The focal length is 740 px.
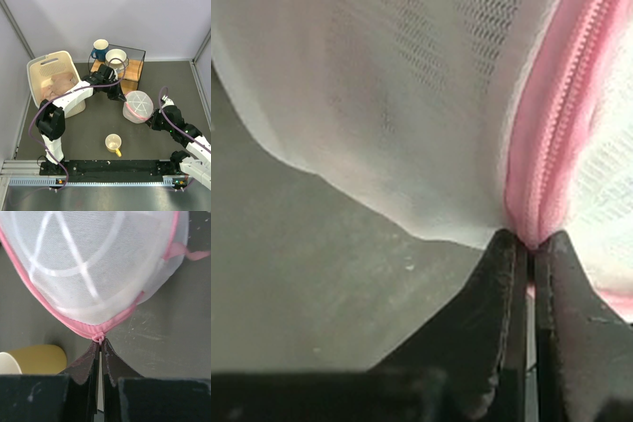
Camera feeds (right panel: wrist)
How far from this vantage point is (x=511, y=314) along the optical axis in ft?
0.323

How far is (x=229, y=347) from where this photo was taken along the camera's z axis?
31.2 centimetres

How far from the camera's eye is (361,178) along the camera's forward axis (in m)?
0.184

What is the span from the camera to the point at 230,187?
0.927 feet

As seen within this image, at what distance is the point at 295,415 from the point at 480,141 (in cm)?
10.4

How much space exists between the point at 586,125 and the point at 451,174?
31 mm

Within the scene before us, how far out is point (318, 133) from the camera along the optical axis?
0.624 feet

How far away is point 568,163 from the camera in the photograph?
13.1cm

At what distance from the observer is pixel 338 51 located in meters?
0.169

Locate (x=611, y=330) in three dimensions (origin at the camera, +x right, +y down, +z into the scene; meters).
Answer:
(0.024, 0.015, 0.091)

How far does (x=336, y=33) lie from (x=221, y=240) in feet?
0.468

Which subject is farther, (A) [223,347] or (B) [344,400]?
(A) [223,347]

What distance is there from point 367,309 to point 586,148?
230 millimetres

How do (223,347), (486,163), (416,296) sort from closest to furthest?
(486,163), (223,347), (416,296)

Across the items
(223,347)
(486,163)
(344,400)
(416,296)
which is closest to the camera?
(344,400)

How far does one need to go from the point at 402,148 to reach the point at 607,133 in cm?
4.6

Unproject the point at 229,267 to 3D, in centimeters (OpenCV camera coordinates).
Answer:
(-7.2, 2.1, 29.7)

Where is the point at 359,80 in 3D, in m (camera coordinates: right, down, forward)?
(-0.014, -0.029, 0.166)

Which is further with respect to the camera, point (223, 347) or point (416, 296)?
point (416, 296)

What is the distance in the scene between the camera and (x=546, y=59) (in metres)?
0.124

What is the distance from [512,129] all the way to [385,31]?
41 mm

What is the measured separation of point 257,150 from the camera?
281mm
